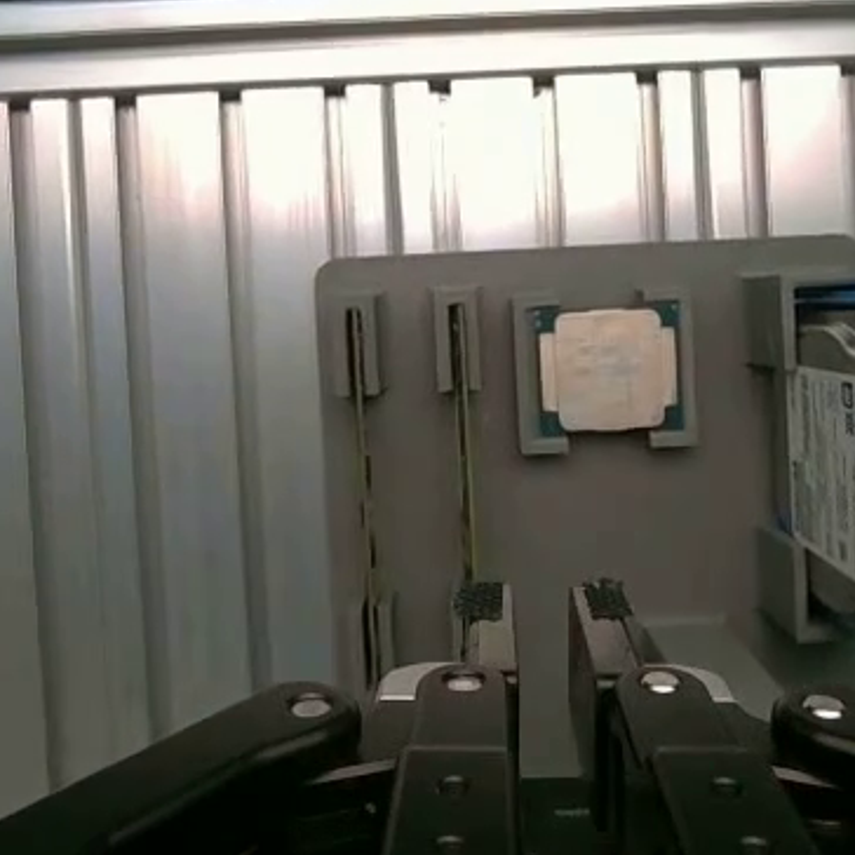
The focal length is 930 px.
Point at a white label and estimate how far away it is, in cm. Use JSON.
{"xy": [837, 412], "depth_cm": 28.0}
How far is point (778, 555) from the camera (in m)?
0.33
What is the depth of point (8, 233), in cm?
34.7
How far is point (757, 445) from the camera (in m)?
0.35
